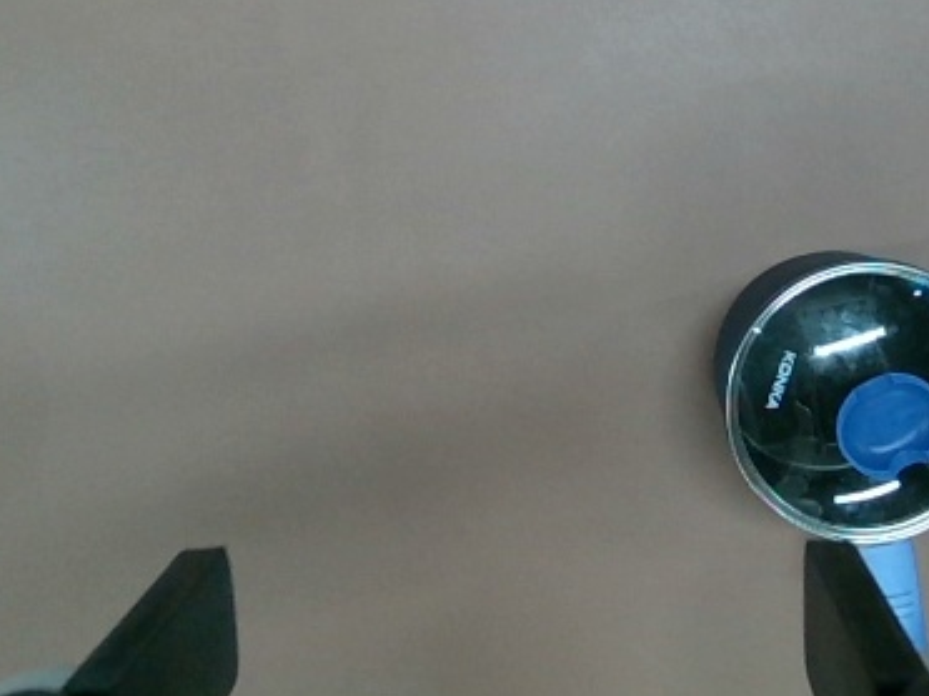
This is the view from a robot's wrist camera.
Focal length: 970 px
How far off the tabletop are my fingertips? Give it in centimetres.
49.3 cm
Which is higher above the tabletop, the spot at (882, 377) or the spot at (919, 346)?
the spot at (882, 377)
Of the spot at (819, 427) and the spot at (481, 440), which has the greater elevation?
the spot at (819, 427)
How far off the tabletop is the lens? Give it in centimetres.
65.2 cm
